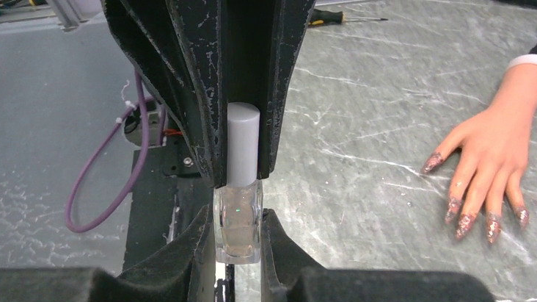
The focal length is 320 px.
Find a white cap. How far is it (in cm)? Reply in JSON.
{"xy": [244, 114], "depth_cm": 11.2}
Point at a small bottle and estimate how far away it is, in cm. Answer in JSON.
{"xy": [238, 198], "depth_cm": 12.9}
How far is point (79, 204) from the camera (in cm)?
40.7
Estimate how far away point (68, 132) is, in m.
0.470
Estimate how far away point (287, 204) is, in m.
0.385
